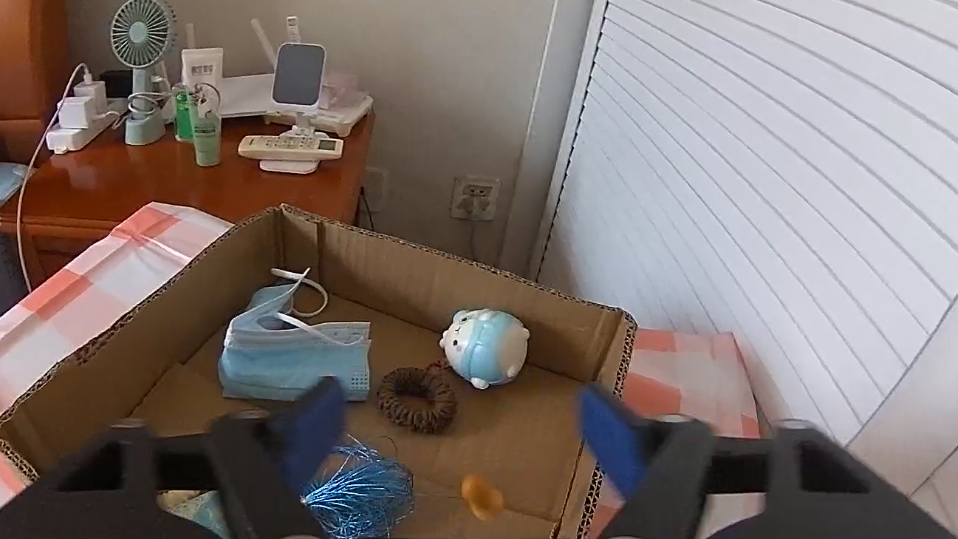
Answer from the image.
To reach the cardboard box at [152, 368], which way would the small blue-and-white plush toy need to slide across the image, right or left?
Left

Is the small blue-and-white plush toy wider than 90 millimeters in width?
Nope

